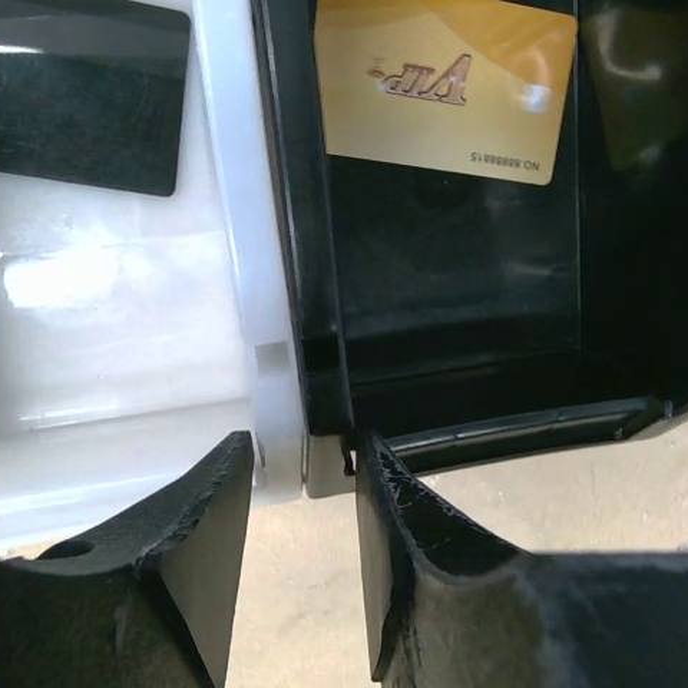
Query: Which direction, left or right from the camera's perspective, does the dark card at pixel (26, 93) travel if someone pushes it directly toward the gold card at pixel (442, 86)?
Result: Right.
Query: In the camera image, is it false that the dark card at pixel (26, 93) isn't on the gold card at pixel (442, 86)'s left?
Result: Yes.
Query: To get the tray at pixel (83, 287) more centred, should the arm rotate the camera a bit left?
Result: Yes.
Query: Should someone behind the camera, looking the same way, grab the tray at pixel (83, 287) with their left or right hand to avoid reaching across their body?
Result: Left.
